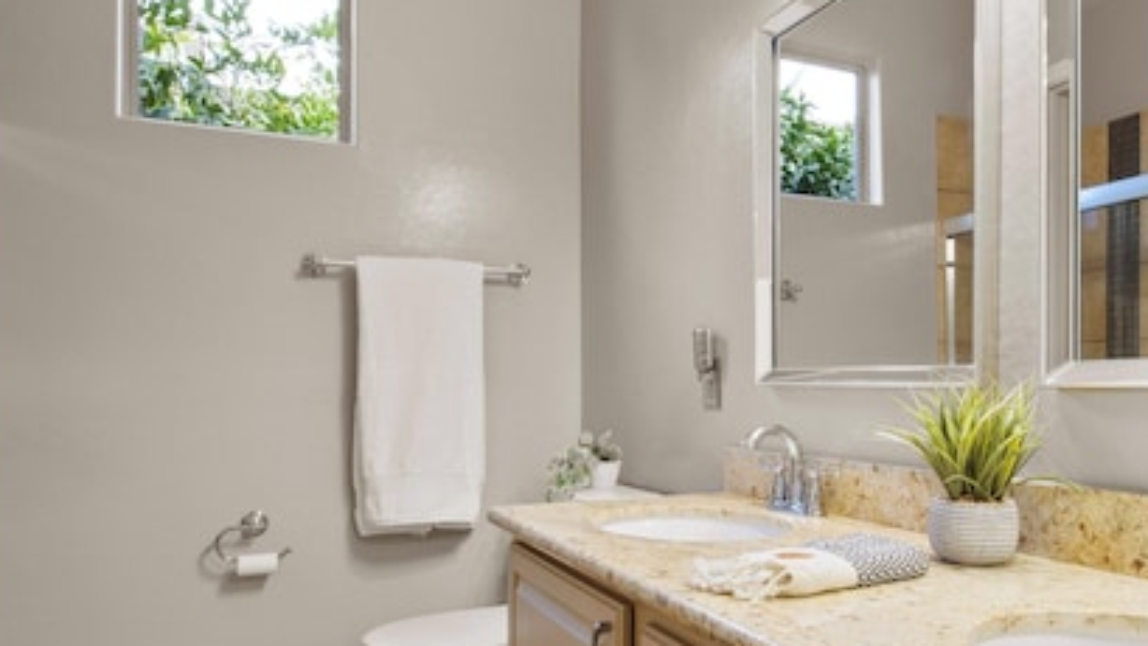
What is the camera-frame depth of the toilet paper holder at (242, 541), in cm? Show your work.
Edges: (205, 564), (270, 518)
Physical size across the view ~ 22.6 cm
Apparent size = sqrt((270 - 205)**2 + (564 - 518)**2) = 80 px
Focal length ~ 850 px
Distance = focal length * physical size / apparent size = 850 * 22.6 / 80 = 240.1 cm
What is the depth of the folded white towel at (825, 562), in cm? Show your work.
Edges: (693, 587), (927, 550)
Physical size across the view ~ 28.6 cm
Apparent size = sqrt((927 - 693)**2 + (587 - 550)**2) = 237 px
Distance = focal length * physical size / apparent size = 850 * 28.6 / 237 = 102.6 cm
